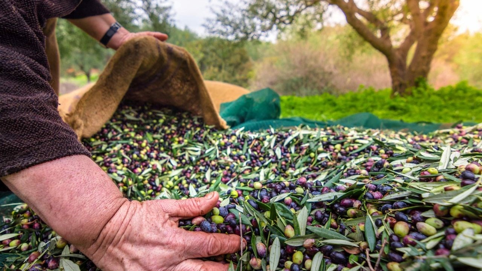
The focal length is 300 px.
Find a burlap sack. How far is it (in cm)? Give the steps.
Location: (144, 86)
Edge pixels: (60, 99), (243, 89)
Apparent size = √((243 - 60)² + (99 - 89)²) = 183 px
Physical size ≈ 65.0 cm
Depth = focal length × physical size / apparent size = 300 × 65.0 / 183 = 106.6 cm
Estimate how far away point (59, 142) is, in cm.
50.5
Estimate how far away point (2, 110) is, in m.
0.473
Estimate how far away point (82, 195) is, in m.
0.491
